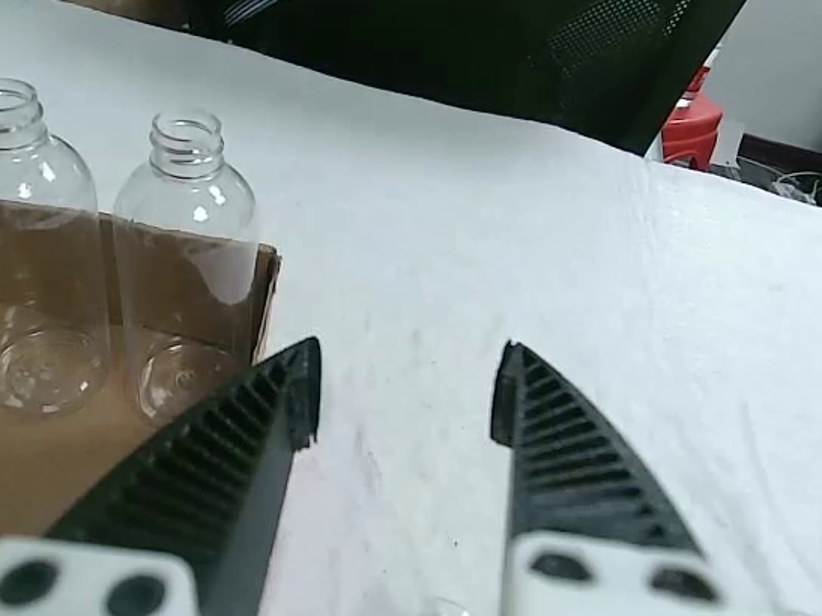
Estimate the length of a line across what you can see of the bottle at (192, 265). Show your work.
Actual size ≈ 4.2 cm
Edge pixels: (117, 269), (254, 263)
Apparent size = √((254 - 117)² + (269 - 263)²) = 137 px
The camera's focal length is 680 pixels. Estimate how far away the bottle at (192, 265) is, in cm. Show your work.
Depth = focal length × actual size / apparent size = 680 × 4.2 / 137 = 20.8 cm
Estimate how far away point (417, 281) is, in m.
0.314
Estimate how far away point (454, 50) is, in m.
0.552
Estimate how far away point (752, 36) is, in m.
1.739
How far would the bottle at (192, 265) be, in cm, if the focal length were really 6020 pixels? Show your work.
Depth = focal length × actual size / apparent size = 6020 × 4.2 / 137 = 184.6 cm
